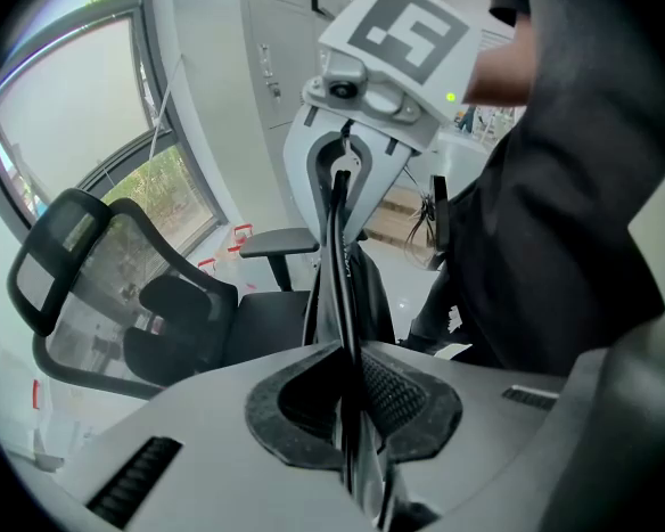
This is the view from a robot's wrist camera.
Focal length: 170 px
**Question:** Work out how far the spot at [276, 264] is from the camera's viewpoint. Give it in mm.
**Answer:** Around 526 millimetres.

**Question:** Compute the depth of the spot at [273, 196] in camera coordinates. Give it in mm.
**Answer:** Around 663 millimetres.

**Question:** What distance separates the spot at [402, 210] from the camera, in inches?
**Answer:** Around 52.2 inches.

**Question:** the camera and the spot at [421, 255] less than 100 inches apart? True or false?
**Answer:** True.

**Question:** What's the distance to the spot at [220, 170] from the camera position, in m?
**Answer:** Around 0.684 metres.

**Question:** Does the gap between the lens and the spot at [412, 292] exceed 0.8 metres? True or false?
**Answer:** True.

